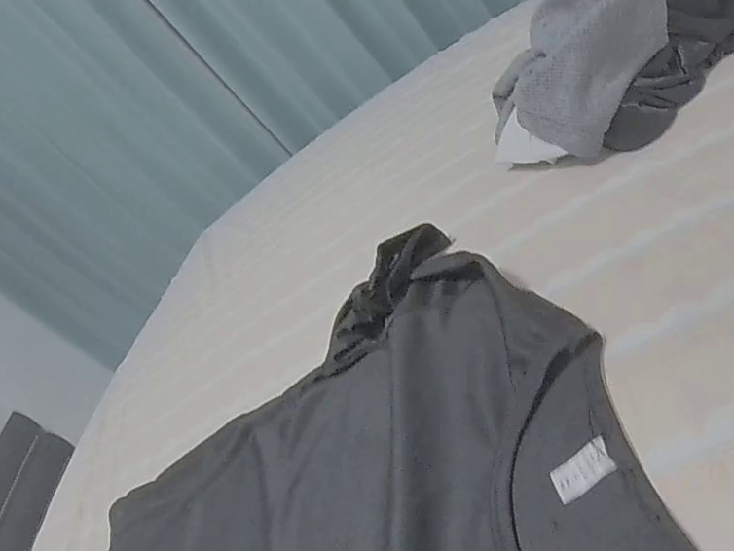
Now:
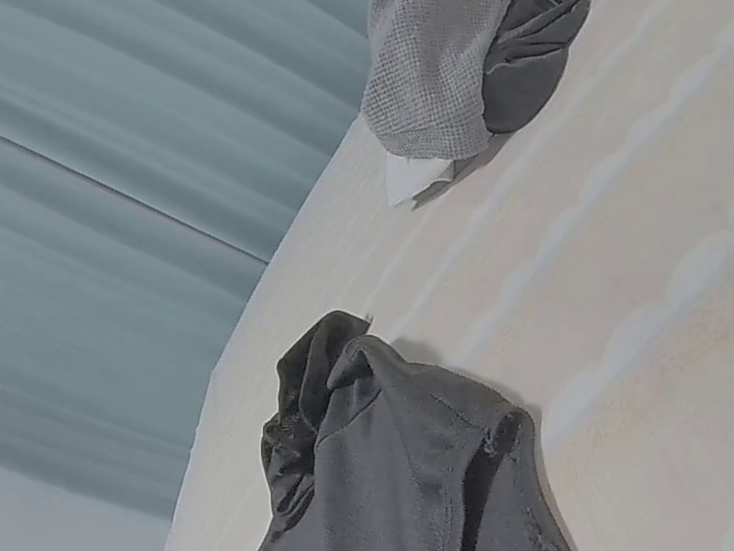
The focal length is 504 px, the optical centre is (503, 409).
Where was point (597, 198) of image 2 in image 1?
[674, 228]
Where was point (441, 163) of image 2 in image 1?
[558, 151]
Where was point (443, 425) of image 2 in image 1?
[540, 327]
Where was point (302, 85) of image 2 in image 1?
[393, 1]
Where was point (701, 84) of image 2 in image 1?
out of view
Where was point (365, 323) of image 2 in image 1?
[448, 240]
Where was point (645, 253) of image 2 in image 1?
[698, 273]
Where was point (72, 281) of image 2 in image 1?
[96, 96]
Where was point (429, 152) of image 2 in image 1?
[555, 140]
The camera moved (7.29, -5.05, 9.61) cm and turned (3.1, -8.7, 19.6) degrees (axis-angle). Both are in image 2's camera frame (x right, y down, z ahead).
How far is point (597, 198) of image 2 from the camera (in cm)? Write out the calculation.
Same point in image 1: (674, 228)
Lens distortion: too large to triangulate
Estimated depth ~ 19.7 cm
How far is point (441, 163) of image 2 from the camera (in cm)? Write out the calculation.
Same point in image 1: (558, 151)
Lens distortion: too large to triangulate
Estimated depth ~ 30.3 cm
